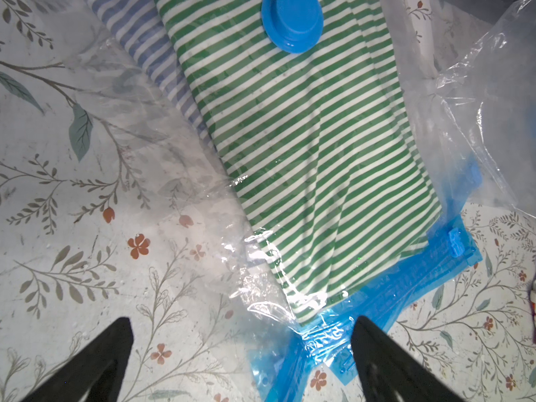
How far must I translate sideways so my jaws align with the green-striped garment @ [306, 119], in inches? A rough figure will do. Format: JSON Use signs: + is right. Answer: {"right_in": 2}
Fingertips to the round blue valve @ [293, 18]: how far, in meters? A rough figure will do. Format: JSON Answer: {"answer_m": 0.20}
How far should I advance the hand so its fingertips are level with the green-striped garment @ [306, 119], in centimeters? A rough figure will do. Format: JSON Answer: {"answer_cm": 14}
